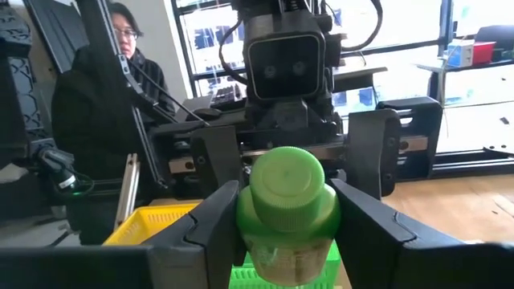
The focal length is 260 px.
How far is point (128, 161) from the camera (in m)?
0.514
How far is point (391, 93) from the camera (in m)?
3.121
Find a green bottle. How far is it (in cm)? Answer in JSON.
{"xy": [287, 213], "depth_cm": 7.1}
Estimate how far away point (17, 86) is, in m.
0.511
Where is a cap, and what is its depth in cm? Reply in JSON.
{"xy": [287, 175], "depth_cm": 7.2}
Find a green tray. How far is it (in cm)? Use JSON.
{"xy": [243, 274], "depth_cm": 28.2}
